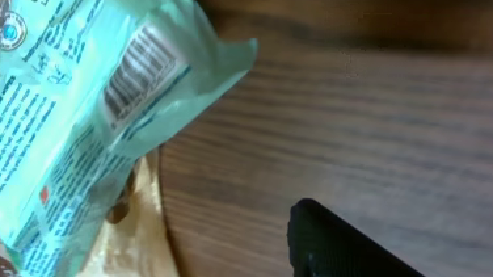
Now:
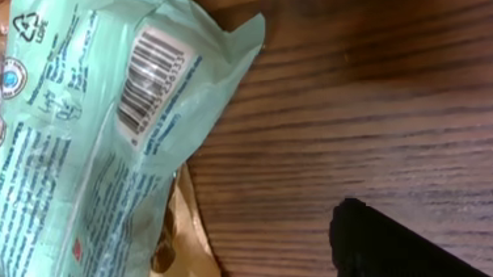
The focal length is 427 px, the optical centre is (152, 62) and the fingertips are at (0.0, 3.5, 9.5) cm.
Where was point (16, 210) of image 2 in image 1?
out of view
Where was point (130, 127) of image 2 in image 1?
[112, 111]
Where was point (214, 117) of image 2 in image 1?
[189, 120]
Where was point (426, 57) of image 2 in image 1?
[395, 107]
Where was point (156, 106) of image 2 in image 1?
[140, 100]
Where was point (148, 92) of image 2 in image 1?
[136, 84]
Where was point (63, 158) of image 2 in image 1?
[46, 116]
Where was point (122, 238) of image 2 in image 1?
[86, 199]
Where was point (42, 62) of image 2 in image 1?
[43, 24]
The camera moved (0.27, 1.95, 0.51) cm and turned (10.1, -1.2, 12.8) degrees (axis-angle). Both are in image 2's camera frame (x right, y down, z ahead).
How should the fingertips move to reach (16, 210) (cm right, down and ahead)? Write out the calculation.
In image 1: out of view, so can't triangulate
Depth by eye ≈ 13.4 cm
Right of the camera = (x - centre x) · depth / focal length = (16 - 152) · 13.4 / 427 = -4.3 cm
Down from the camera = (y - centre y) · depth / focal length = (210 - 62) · 13.4 / 427 = 4.6 cm
Offset = (right, down, depth) - fingertips = (-4.3, 4.6, 13.4) - (0.0, 3.5, 9.5) = (-4.3, 1.1, 3.9) cm
Would closing now pinch that exact spot? no
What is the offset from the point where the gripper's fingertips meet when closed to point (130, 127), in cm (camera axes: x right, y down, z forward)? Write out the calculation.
In image 1: (112, 111)
Lens distortion: small
With the camera's turn undone = (112, 111) rotated by (-10.1, 1.2, -12.8) degrees = (140, 196)
Parallax in y = 196 - 127 = 69 px
Pixels from centre = 196 - 62 = 134 px
Depth = (focal length · move down - pixels from centre · move ahead) / parallax = (427 · 1.95 - 134 · 0.51) / 69 = (832.65 - 68.34) / 69 = 764.31 / 69 = 11.1 cm
Right of the camera = (x - centre x) · depth / focal length = (130 - 152) · 11.1 / 427 = -0.6 cm
Down from the camera = (y - centre y) · depth / focal length = (127 - 62) · 11.1 / 427 = 1.7 cm
Offset = (right, down, depth) - fingertips = (-0.6, 1.7, 11.1) - (0.0, 3.5, 9.5) = (-0.6, -1.8, 1.6) cm
Would closing now pinch that exact spot? no
